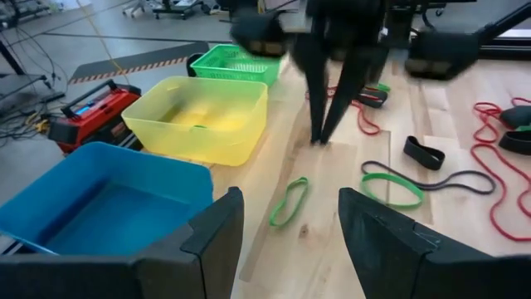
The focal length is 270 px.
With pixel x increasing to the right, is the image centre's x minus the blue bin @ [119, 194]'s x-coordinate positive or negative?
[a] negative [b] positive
[b] positive
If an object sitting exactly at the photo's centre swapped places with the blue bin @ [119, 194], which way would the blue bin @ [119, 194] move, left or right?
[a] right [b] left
[a] right
